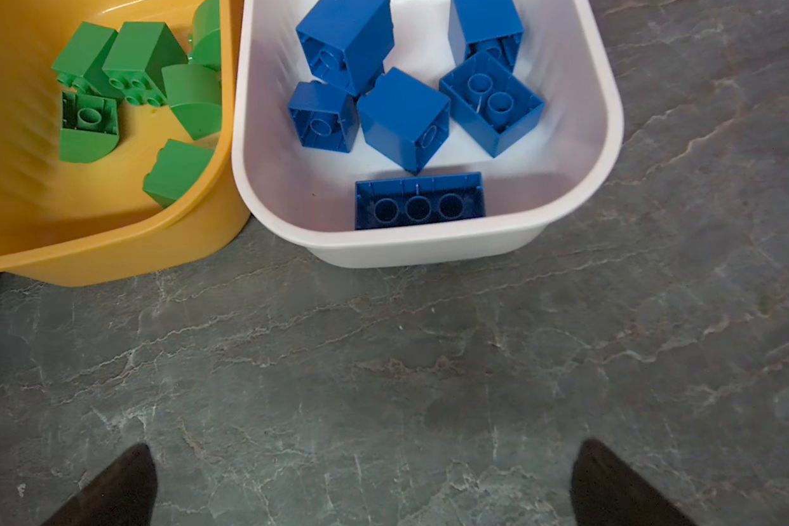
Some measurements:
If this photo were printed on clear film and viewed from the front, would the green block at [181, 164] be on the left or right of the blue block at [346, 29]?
left
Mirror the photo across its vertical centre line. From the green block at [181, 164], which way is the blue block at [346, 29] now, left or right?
left
